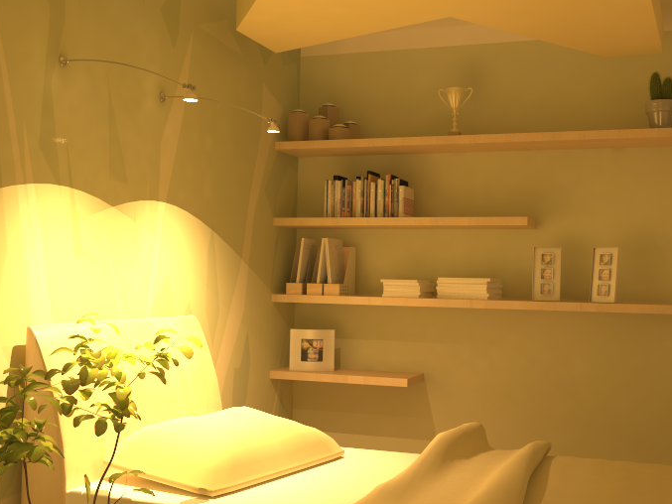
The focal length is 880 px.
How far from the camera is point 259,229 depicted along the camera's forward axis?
4.49 m

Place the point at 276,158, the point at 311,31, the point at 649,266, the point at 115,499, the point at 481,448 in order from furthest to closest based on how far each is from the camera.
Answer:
the point at 276,158, the point at 649,266, the point at 311,31, the point at 481,448, the point at 115,499

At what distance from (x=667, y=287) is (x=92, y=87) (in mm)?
2761

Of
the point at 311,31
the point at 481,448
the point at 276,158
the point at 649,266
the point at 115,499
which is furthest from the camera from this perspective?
the point at 276,158

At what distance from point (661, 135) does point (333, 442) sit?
2.04 metres

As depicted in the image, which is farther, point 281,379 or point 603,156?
point 281,379

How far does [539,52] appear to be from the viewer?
14.6 feet

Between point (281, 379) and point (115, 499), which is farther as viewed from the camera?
point (281, 379)

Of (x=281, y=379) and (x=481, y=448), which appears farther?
(x=281, y=379)

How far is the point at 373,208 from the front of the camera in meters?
4.49

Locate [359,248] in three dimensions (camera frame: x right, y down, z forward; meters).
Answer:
(0.13, -0.02, 4.77)

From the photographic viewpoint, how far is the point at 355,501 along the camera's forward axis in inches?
105

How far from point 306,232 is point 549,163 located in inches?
54.1

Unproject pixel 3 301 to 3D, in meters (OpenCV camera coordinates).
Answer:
(-1.05, 0.16, 2.82)

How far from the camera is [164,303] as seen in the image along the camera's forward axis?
12.1 feet

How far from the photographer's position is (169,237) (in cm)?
371

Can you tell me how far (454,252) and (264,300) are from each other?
1.01 metres

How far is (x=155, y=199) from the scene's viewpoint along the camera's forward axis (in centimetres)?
361

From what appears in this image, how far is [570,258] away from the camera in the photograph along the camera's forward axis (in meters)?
4.36

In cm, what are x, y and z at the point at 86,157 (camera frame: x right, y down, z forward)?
(-89, -34, 320)

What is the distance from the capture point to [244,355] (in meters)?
4.35

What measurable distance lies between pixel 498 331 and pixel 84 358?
2447mm

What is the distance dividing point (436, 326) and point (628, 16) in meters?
1.84
